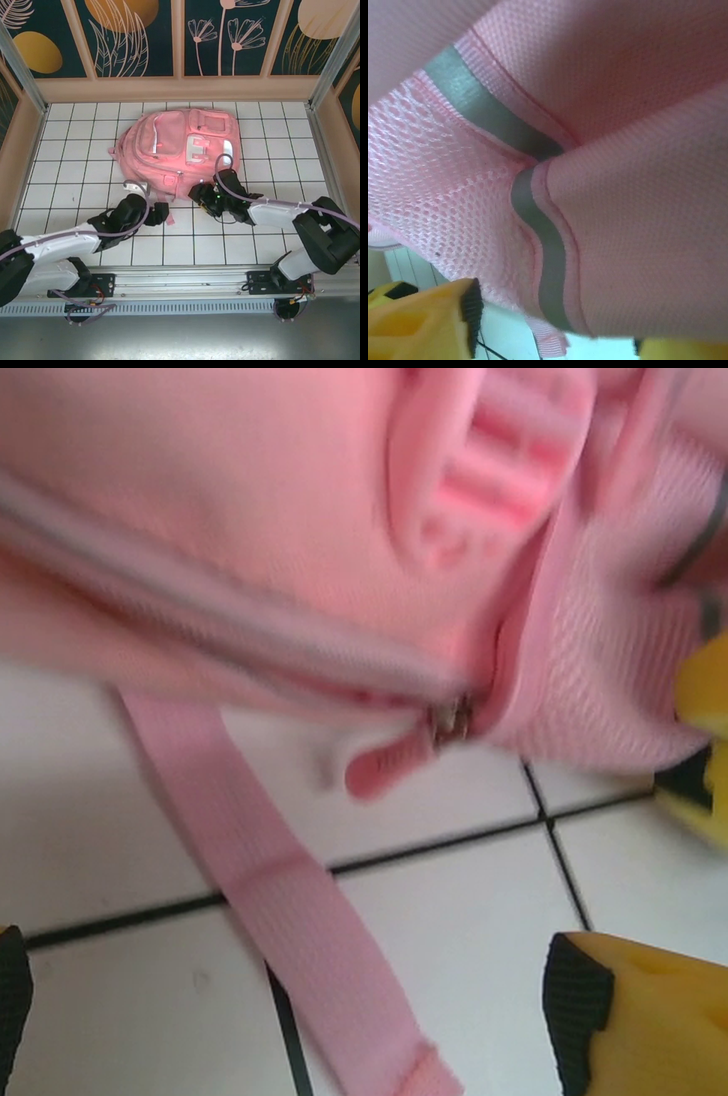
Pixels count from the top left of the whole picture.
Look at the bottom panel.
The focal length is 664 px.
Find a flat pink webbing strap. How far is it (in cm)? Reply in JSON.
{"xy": [246, 870], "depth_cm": 16.6}
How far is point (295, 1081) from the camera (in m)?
0.152
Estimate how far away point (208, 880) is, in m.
0.163
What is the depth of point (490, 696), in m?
0.143
